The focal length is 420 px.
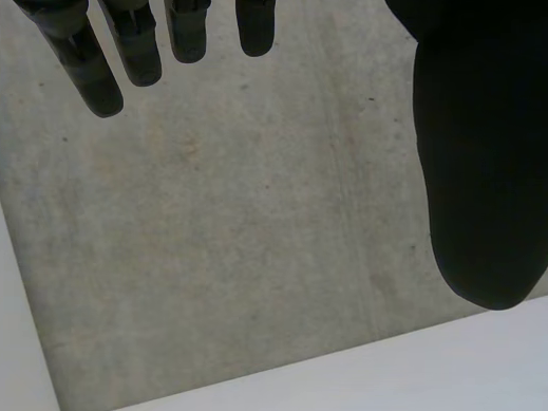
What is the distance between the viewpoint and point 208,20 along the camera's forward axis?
2.274ft

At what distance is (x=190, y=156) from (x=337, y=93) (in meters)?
0.274

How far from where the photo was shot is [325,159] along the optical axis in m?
0.724

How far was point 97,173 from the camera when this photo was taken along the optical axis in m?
0.689

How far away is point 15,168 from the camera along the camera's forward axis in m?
0.675

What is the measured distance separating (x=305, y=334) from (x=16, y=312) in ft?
1.561

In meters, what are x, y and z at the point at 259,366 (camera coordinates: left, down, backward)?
(0.026, 0.287, -0.731)

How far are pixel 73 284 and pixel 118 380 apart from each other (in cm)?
18.5

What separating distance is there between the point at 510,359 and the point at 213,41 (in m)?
0.696

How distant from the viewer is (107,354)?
2.314 ft

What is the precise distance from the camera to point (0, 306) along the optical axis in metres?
0.607

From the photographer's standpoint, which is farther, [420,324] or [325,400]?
[420,324]

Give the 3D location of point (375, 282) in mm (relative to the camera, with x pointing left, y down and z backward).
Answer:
(-183, 140, -746)

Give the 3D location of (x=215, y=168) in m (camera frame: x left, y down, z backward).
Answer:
(0.099, -0.063, -0.707)

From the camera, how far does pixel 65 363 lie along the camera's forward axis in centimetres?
69.9

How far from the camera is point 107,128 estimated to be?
68.6 cm

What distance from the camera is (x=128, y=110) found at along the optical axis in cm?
68.9

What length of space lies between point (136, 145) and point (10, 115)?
207 millimetres

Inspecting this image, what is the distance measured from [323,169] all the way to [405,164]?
0.149m
